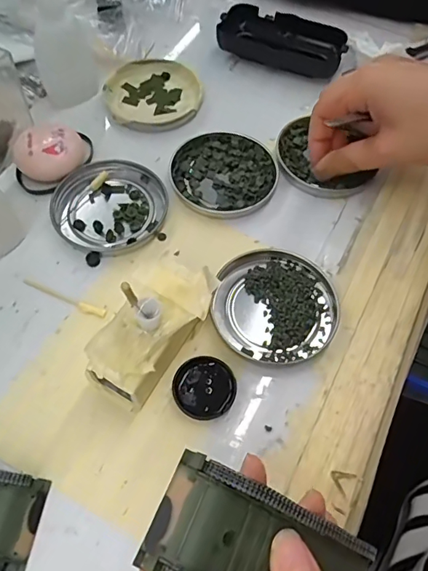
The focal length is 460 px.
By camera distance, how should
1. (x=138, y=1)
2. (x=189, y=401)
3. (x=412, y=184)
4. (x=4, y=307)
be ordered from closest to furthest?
(x=189, y=401) → (x=4, y=307) → (x=412, y=184) → (x=138, y=1)

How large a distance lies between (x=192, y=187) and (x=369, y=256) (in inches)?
5.35

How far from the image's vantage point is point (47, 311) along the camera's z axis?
0.288 m

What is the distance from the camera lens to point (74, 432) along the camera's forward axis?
252 mm

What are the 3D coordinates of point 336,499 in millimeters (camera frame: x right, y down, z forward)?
(64, 113, 240)

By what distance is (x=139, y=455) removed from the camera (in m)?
0.248

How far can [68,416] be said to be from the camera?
0.839 feet

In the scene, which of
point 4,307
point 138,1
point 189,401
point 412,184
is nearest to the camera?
point 189,401

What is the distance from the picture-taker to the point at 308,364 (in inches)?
10.90

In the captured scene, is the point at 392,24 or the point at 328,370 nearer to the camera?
the point at 328,370

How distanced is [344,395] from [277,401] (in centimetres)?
4.0

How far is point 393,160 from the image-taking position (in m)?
0.303

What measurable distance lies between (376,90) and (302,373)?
0.607 feet

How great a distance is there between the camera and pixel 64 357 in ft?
0.897

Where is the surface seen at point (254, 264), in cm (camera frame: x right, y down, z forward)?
(2.7, -1.4, 30.9)

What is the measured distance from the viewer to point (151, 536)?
0.545ft

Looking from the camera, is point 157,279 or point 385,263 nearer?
point 157,279

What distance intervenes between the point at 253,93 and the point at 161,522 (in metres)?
0.355

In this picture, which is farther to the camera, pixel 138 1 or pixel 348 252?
pixel 138 1

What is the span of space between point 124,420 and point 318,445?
0.109m

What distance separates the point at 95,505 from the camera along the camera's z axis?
0.769 feet

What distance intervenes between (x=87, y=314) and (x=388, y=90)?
0.773 ft

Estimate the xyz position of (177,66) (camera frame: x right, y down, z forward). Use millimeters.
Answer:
(-32, -189, 395)
